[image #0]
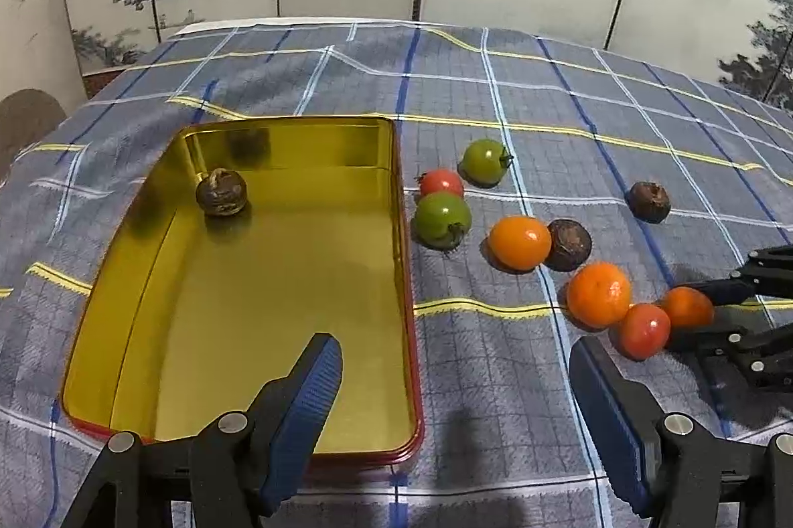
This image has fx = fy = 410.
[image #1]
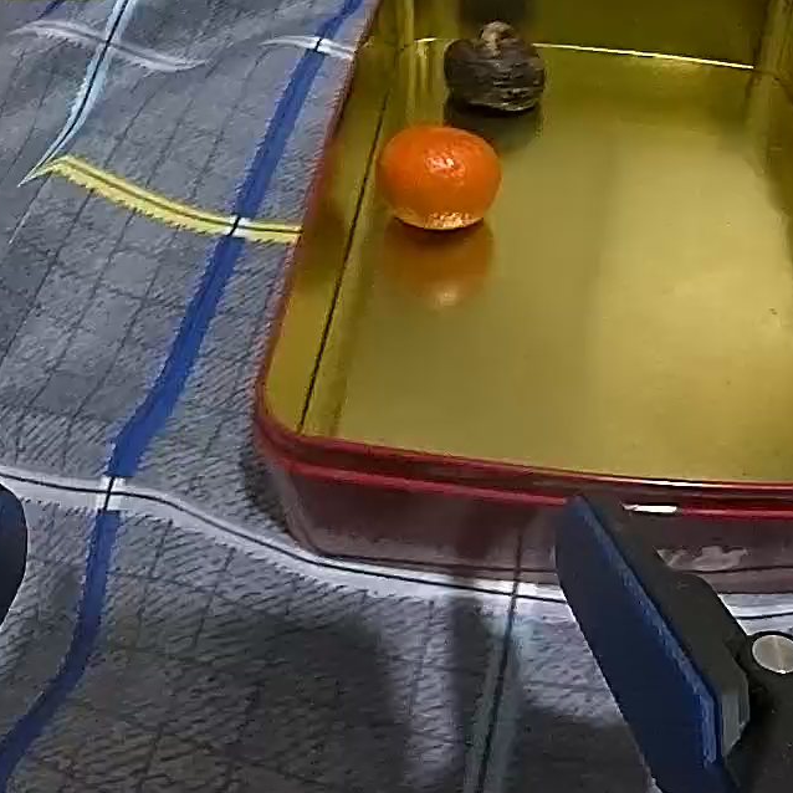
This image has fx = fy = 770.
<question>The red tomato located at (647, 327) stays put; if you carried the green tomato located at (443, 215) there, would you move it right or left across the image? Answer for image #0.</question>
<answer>right</answer>
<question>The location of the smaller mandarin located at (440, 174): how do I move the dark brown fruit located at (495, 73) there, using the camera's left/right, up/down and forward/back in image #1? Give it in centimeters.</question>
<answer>3.1 cm to the left; 4.5 cm down; 4.5 cm back</answer>
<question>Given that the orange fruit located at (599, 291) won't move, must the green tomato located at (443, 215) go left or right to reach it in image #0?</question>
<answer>right</answer>
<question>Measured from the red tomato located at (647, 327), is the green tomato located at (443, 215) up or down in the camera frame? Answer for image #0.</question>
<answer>up</answer>
